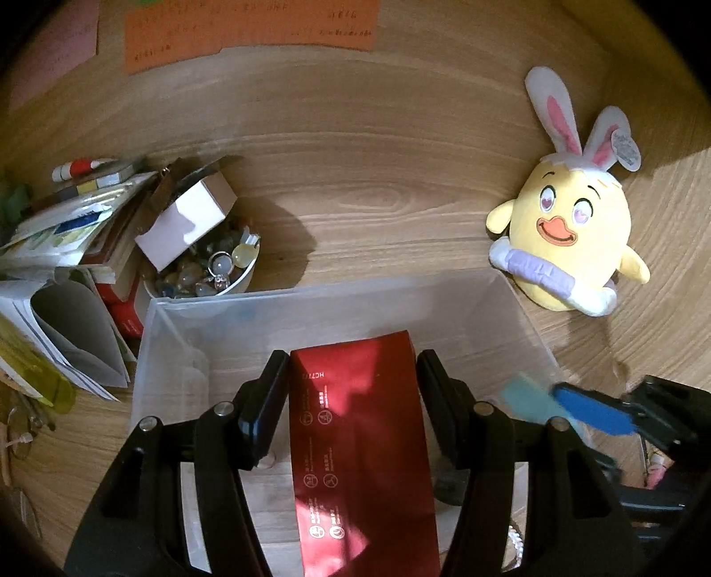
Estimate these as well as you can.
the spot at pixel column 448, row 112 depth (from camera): 21.5 centimetres
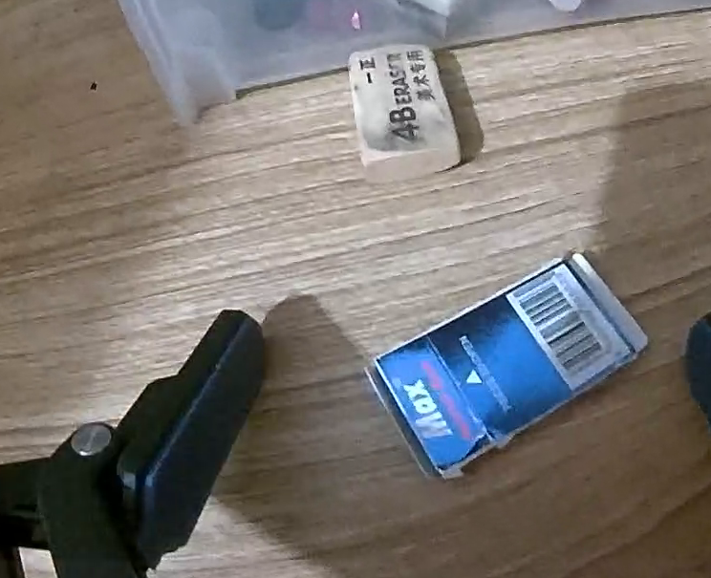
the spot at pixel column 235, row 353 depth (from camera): 10.9 centimetres
